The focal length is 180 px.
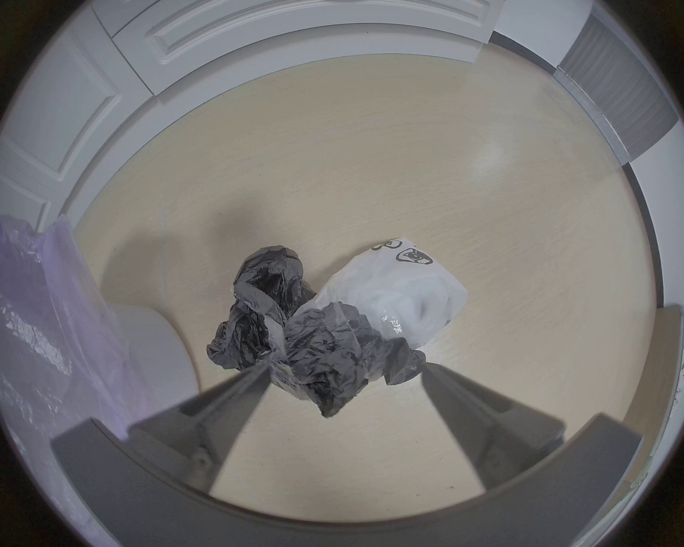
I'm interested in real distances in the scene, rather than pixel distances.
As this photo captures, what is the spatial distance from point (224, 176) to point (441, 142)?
0.980 ft

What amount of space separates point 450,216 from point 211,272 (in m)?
0.28

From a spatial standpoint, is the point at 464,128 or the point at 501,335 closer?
the point at 501,335

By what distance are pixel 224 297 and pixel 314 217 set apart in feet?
0.43

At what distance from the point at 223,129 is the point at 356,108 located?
0.22 metres

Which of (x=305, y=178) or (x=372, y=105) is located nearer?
(x=305, y=178)

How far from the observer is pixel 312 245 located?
0.602 ft

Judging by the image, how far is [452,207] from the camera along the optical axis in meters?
0.19

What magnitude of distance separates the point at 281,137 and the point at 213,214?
0.14 meters

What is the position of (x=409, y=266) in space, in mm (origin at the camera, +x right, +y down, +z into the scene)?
(41, -4, 107)

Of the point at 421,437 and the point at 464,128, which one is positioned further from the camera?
the point at 464,128

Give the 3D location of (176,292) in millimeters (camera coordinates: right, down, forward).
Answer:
(-205, 23, 181)

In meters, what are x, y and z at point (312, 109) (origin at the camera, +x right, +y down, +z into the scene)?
(-0.043, -0.247, 0.219)

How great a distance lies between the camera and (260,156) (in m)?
0.20

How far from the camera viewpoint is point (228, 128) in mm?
220

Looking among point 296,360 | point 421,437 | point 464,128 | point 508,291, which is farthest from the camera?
point 464,128

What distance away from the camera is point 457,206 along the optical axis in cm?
18.6

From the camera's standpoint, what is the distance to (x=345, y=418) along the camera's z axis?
153 mm

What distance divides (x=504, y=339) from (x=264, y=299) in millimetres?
246

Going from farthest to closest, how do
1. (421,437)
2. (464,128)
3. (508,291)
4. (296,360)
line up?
(464,128) > (508,291) > (421,437) > (296,360)

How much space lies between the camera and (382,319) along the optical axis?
0.303 feet

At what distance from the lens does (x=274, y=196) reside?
194mm

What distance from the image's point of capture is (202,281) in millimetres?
182
